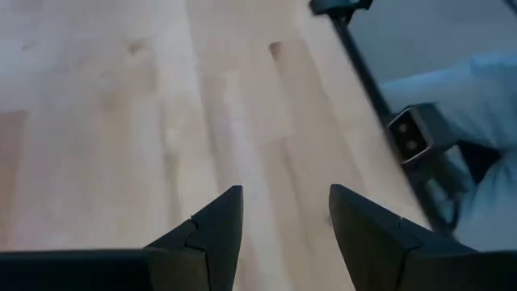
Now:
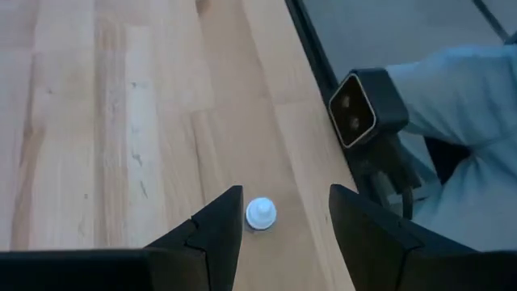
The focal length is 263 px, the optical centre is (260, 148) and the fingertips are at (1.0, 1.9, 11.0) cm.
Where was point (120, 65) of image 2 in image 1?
[220, 103]
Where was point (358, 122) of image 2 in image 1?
[413, 144]
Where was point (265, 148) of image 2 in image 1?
[339, 164]
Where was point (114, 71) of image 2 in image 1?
[217, 109]
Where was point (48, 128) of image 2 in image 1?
[180, 156]
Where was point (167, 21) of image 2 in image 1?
[249, 66]
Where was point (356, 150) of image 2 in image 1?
[413, 165]
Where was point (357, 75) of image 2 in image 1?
[412, 109]
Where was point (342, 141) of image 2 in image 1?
[401, 158]
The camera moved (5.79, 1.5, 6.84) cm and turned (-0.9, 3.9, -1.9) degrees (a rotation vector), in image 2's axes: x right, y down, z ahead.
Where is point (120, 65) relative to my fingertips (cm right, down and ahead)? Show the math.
In image 1: (220, 103)
Lens distortion: small
With the camera's turn undone = (220, 103) rotated by (0.9, -3.9, 1.9) degrees = (203, 97)
Disparity in x = 203 - 120 = 83 px
Pixels from centre = 203 - 260 = -57 px
Depth = (focal length * move right - pixels from centre * move ahead) / disparity = (263 * 5.79 - (-57) * 6.84) / 83 = (1522.77 - (-389.88)) / 83 = 1912.65 / 83 = 23.0 cm
Right of the camera: about -12.4 cm
Down from the camera: about -7.4 cm
From the fingertips = (right, down, depth) - fingertips = (-12.4, -7.4, 23.0) - (1.0, 1.9, 11.0) = (-13.4, -9.3, 12.0) cm
Between the fingers? no
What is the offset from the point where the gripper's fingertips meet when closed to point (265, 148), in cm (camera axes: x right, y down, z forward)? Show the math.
In image 1: (339, 164)
Lens distortion: small
With the camera's turn undone = (339, 164) rotated by (0.9, -3.9, 1.9) degrees = (319, 162)
Disparity in x = 319 - 265 = 54 px
Pixels from centre = 319 - 260 = 59 px
Depth = (focal length * move right - pixels from centre * move ahead) / disparity = (263 * 5.79 - 59 * 6.84) / 54 = (1522.77 - 403.56) / 54 = 1119.21 / 54 = 20.7 cm
Right of the camera = (x - centre x) * depth / focal length = (265 - 260) * 20.7 / 263 = 0.4 cm
Down from the camera = (y - centre y) * depth / focal length = (148 - 148) * 20.7 / 263 = 0.0 cm
From the fingertips = (right, down, depth) - fingertips = (0.4, 0.0, 20.7) - (1.0, 1.9, 11.0) = (-0.6, -1.9, 9.7) cm
Between the fingers? no
